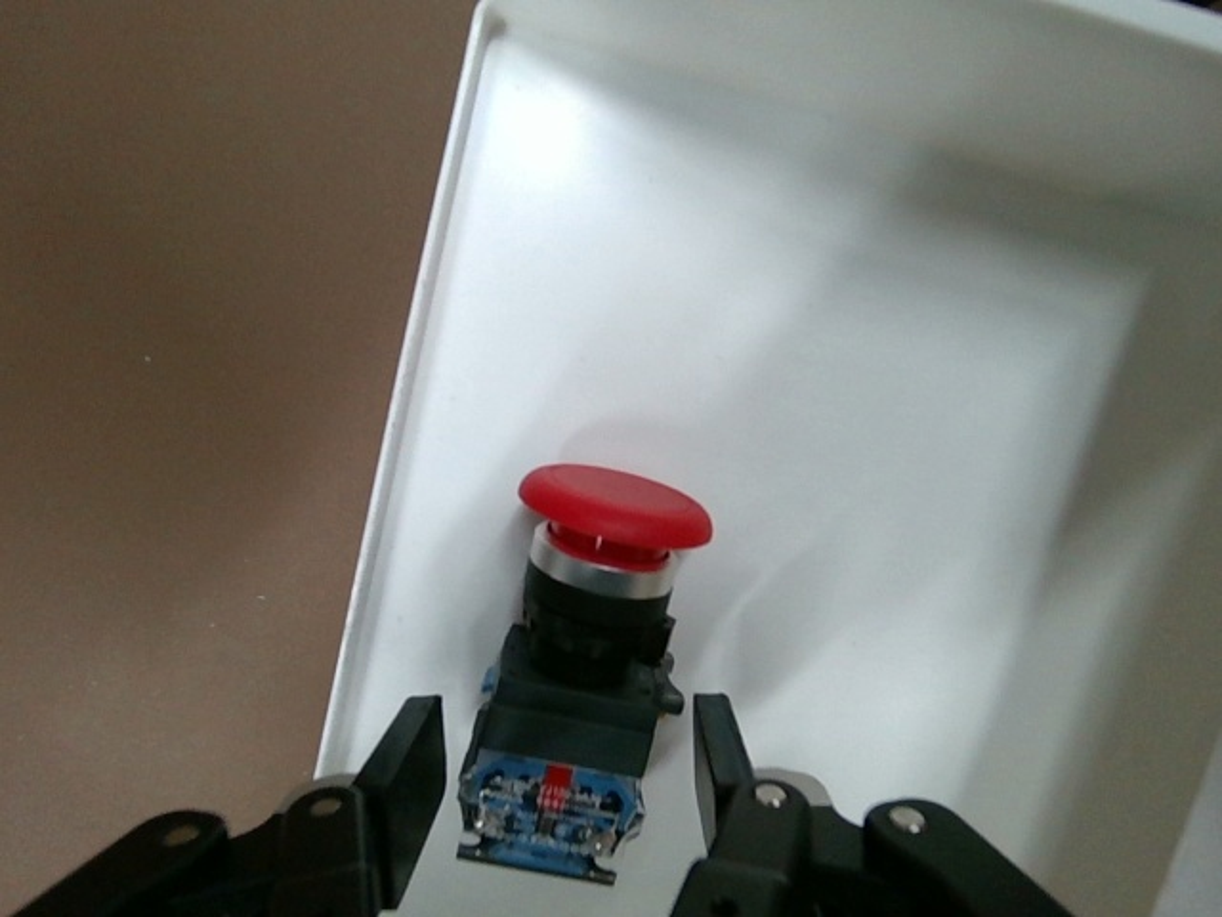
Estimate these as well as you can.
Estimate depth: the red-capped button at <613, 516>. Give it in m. 0.137 m, roughly.
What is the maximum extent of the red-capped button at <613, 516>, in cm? Maybe 3.7 cm.
